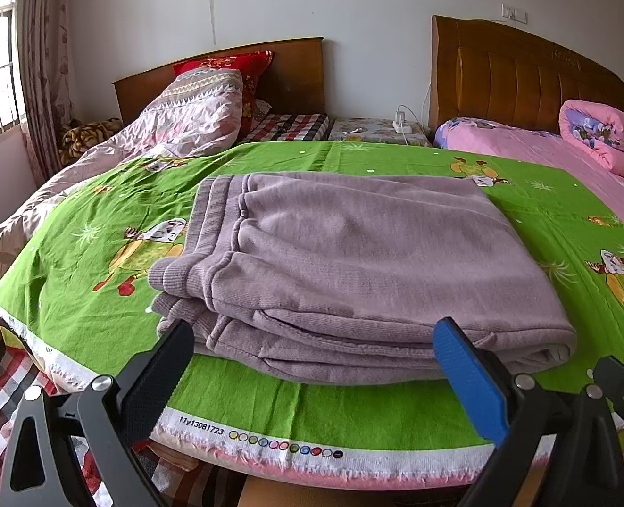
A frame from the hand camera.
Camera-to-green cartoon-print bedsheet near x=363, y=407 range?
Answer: 16.1 centimeters.
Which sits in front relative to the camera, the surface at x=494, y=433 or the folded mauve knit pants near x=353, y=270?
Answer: The surface at x=494, y=433.
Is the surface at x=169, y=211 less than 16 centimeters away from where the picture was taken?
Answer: No.
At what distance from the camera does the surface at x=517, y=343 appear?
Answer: 13.1 centimeters.
